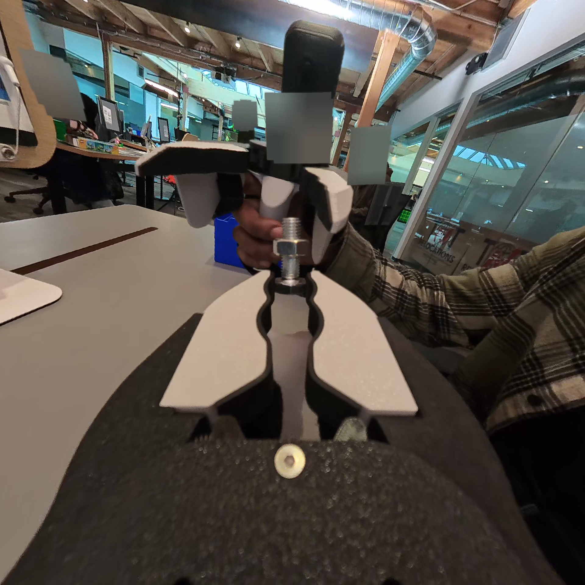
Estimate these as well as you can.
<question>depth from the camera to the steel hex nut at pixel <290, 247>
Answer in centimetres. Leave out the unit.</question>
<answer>11.6</answer>
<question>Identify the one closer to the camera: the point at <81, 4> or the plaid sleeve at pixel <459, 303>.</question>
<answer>plaid sleeve at pixel <459, 303></answer>
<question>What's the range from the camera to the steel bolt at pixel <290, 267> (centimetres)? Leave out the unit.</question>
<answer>12.3</answer>
